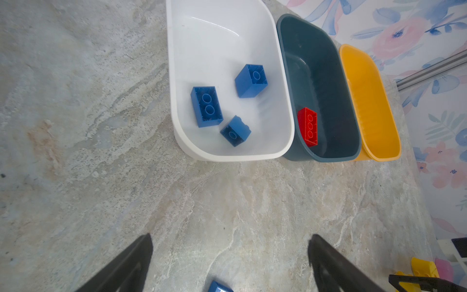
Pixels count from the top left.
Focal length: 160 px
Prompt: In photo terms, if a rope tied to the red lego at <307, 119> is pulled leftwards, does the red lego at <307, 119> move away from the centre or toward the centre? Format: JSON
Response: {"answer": "toward the centre"}

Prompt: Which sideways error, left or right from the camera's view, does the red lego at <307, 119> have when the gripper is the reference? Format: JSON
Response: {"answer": "right"}

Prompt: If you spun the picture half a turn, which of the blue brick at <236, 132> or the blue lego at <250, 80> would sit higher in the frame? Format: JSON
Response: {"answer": "the blue brick"}

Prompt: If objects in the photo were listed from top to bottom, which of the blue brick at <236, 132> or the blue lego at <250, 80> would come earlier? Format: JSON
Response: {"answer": "the blue lego"}

